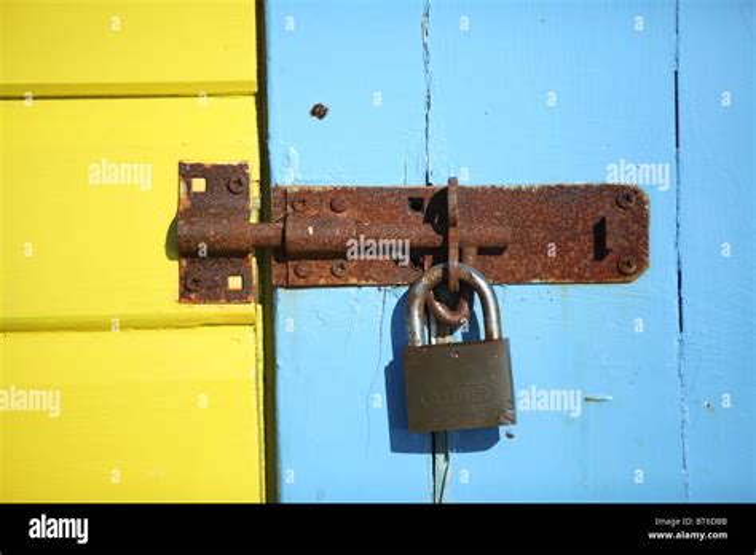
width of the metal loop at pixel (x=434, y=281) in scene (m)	0.035
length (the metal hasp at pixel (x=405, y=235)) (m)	0.194
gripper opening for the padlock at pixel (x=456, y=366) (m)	0.043
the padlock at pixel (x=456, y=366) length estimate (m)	0.065
